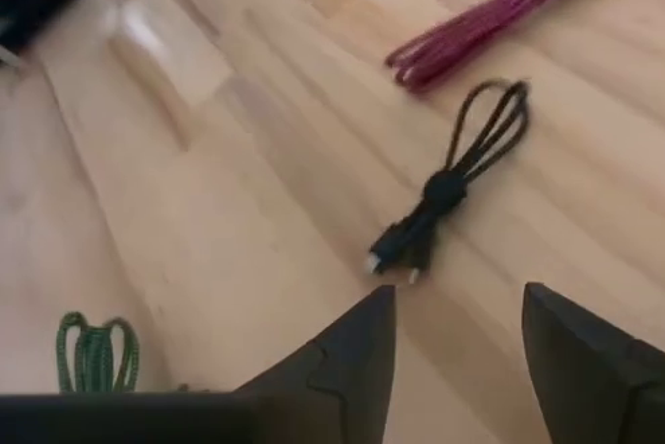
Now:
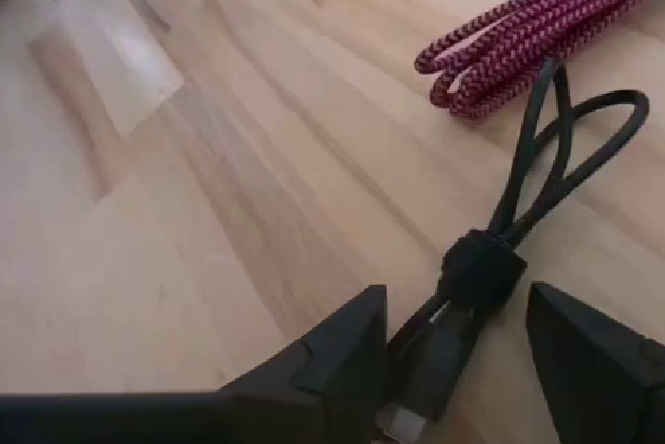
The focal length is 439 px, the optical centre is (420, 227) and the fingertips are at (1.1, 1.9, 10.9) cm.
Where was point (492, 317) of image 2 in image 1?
[442, 215]
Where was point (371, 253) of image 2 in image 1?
[369, 182]
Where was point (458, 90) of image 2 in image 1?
[409, 78]
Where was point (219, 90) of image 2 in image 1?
[260, 77]
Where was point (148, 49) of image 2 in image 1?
[202, 47]
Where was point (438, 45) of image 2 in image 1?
[398, 50]
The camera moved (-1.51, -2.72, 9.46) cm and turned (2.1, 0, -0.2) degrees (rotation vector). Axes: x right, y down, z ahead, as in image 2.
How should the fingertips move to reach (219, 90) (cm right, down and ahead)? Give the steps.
Same point in image 1: (260, 77)
Lens distortion: small
Corrected for the turn = (260, 77) rotated by (-2.1, 0, 0.2) degrees = (262, 94)
Shift in x = 262 − 219 = 43 px
Pixels from centre = 262 − 420 = -158 px
Depth = (focal length × move right − pixels from centre × move ahead) ÷ shift = (439 × (-1.51) − (-158) × 9.46) ÷ 43 = (-662.89 − (-1494.68)) ÷ 43 = 831.79 ÷ 43 = 19.3 cm
Right of the camera = (x − centre x) × depth ÷ focal length = (219 − 420) × 19.3 ÷ 439 = -8.8 cm
Down from the camera = (y − centre y) × depth ÷ focal length = (90 − 227) × 19.3 ÷ 439 = -6.0 cm
Offset = (right, down, depth) − fingertips = (-8.8, -6.0, 19.3) − (1.1, 1.9, 10.9) = (-9.9, -7.9, 8.4) cm
Is that point where the fingertips would close? no
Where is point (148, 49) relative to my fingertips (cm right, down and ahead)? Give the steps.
Same point in image 1: (202, 47)
Lens distortion: small
Corrected for the turn = (202, 47) rotated by (-2.1, 0, 0.2) degrees = (206, 65)
Shift in x = 206 − 148 = 58 px
Pixels from centre = 206 − 420 = -214 px
Depth = (focal length × move right − pixels from centre × move ahead) ÷ shift = (439 × (-1.51) − (-214) × 9.46) ÷ 58 = (-662.89 − (-2024.44)) ÷ 58 = 1361.55 ÷ 58 = 23.5 cm
Right of the camera ≈ -14.8 cm
Down from the camera ≈ -9.6 cm
Offset = (right, down, depth) − fingertips = (-14.8, -9.6, 23.5) − (1.1, 1.9, 10.9) = (-15.9, -11.5, 12.6) cm
Is that point where the fingertips would close? no
